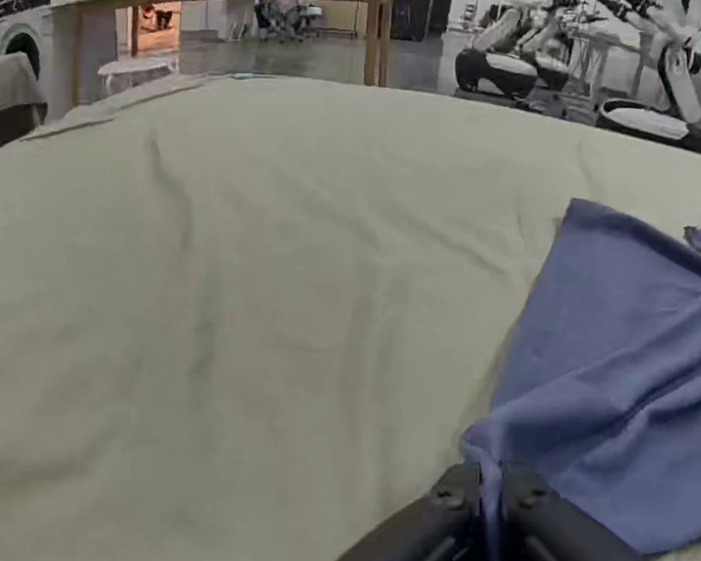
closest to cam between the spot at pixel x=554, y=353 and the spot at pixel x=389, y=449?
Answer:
the spot at pixel x=389, y=449
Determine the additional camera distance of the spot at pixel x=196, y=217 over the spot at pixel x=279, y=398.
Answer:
16.8 centimetres
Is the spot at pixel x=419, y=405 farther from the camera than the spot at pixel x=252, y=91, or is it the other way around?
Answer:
the spot at pixel x=252, y=91
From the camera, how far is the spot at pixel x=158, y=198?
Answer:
42.4 centimetres
